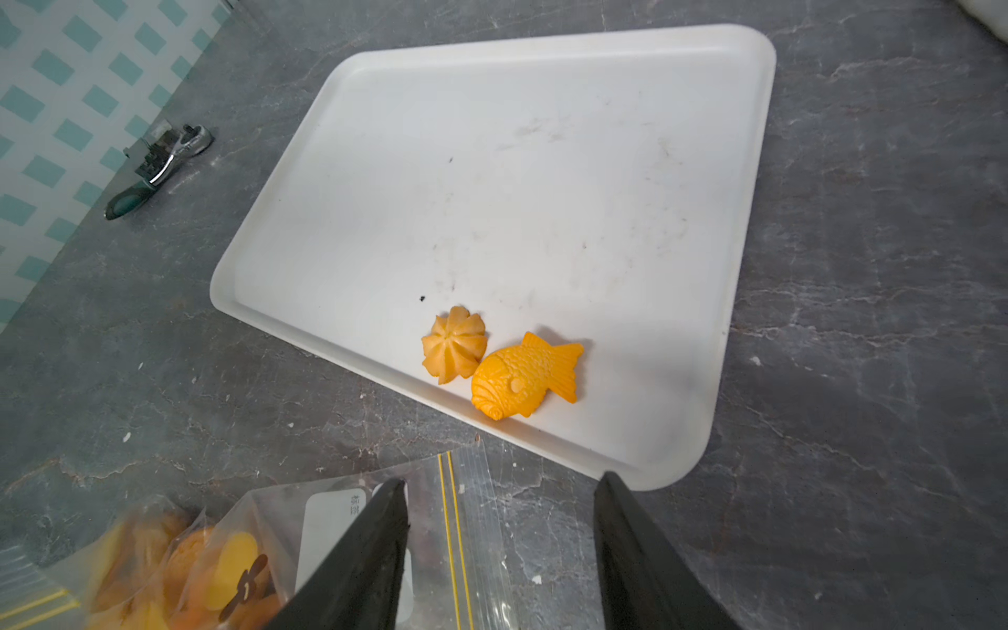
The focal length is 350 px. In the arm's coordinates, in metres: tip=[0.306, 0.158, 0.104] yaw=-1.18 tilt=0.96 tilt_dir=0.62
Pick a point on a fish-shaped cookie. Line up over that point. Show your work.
Fish-shaped cookie: pixel (529, 368)
Spot straight below the gripper: (556, 499)
Offset right in the image ≈ -0.006 m
Offset up in the image ≈ 0.058 m
Image right, in the arm's axes = (cos(yaw), sin(yaw)) = (cos(-1.18), sin(-1.18)) = (0.381, -0.925)
Image up, in the arm's axes = (-sin(yaw), cos(yaw)) = (0.925, 0.381)
Move = offset right × image right + offset up × image up = -0.006 × (0.381, -0.925) + 0.058 × (0.925, 0.381) = (0.051, 0.028) m
New position = tip + move = (0.306, 0.158) + (0.051, 0.028) = (0.357, 0.186) m
Length of the move = √(0.051² + 0.028²) = 0.058 m
Lined up before moving (within 0.02 m)? 0.058 ≥ 0.02, so no
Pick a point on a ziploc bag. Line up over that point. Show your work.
Ziploc bag: pixel (281, 528)
Spot straight below the gripper: (556, 499)
Offset right in the image ≈ -0.131 m
Offset up in the image ≈ -0.012 m
Image right, in the arm's axes = (cos(yaw), sin(yaw)) = (cos(-1.18), sin(-1.18)) = (0.381, -0.925)
Image up, in the arm's axes = (-sin(yaw), cos(yaw)) = (0.925, 0.381)
Move = offset right × image right + offset up × image up = -0.131 × (0.381, -0.925) + (-0.012) × (0.925, 0.381) = (-0.061, 0.117) m
New position = tip + move = (0.306, 0.158) + (-0.061, 0.117) = (0.245, 0.275) m
Length of the move = √((-0.061)² + 0.117²) = 0.132 m
Lined up before moving (within 0.02 m)? 0.132 ≥ 0.02, so no
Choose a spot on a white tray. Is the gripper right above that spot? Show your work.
White tray: pixel (526, 180)
Spot straight below the gripper: (556, 499)
Offset right in the image ≈ -0.006 m
Offset up in the image ≈ 0.188 m
Image right, in the arm's axes = (cos(yaw), sin(yaw)) = (cos(-1.18), sin(-1.18)) = (0.381, -0.925)
Image up, in the arm's axes = (-sin(yaw), cos(yaw)) = (0.925, 0.381)
Move = offset right × image right + offset up × image up = -0.006 × (0.381, -0.925) + 0.188 × (0.925, 0.381) = (0.172, 0.077) m
New position = tip + move = (0.306, 0.158) + (0.172, 0.077) = (0.478, 0.235) m
Length of the move = √(0.172² + 0.077²) = 0.188 m
Lined up (within 0.02 m)? 0.188 ≥ 0.02, so no
